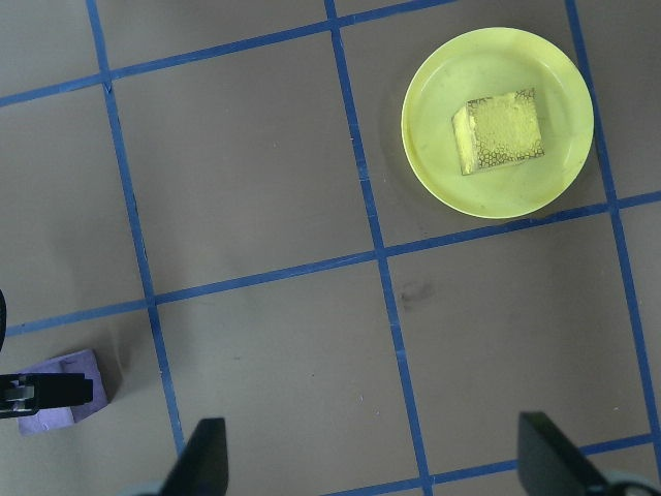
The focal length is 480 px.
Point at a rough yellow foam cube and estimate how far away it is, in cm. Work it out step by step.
Pixel: (497, 128)
Edges: (490, 97), (505, 164)
Size in the image = √((505 − 490)² + (164 − 97)²) = 69 px
Real size ≈ 5.9 cm
Depth = focal length × real size ÷ size in the image = 480 × 5.9 ÷ 69 = 41.0 cm
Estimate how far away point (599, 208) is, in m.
0.478
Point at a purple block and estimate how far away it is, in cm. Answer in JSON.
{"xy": [81, 362], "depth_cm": 47.6}
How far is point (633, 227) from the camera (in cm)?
47.7
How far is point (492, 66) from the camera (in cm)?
47.7
